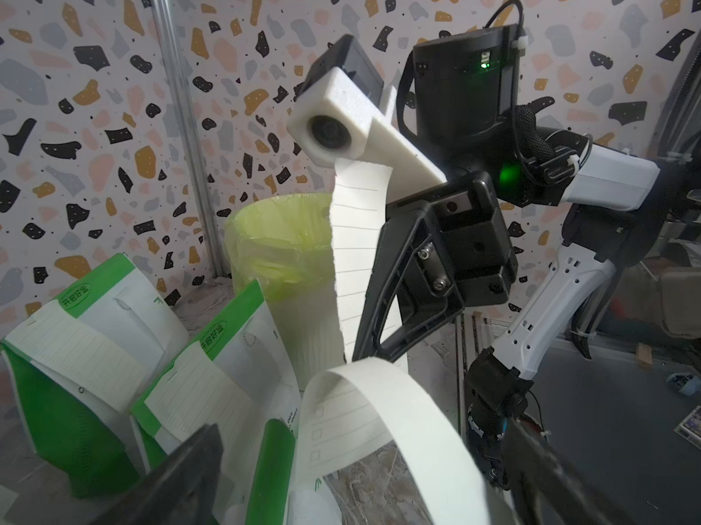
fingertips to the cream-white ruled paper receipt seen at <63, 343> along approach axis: 21 centimetres
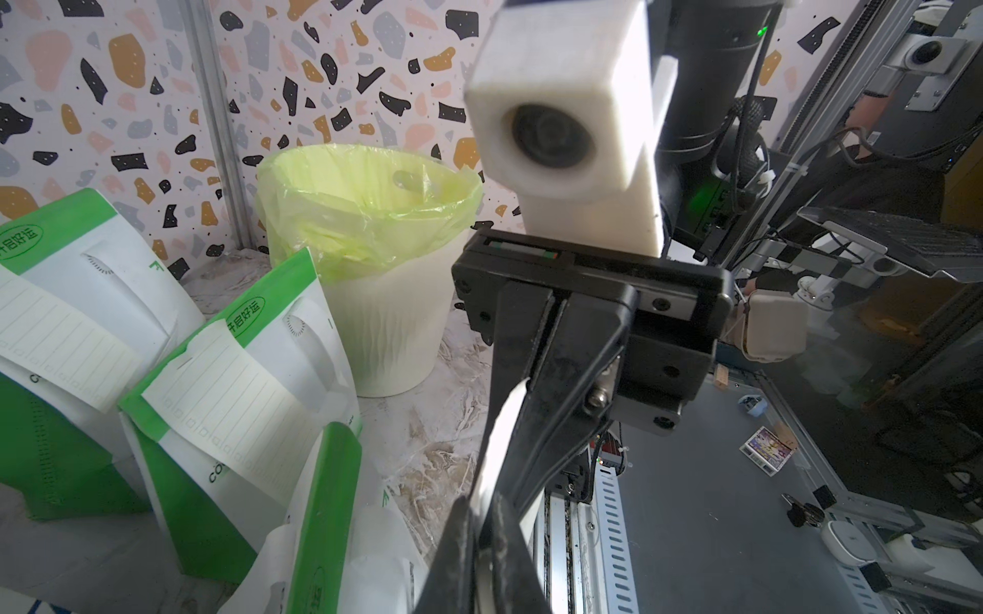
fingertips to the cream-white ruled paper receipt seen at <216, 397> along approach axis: 13 centimetres
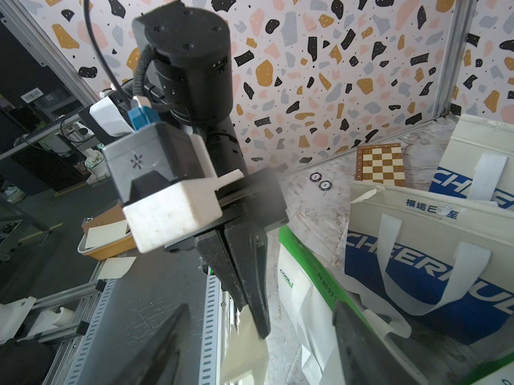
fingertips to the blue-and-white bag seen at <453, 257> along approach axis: 14 centimetres
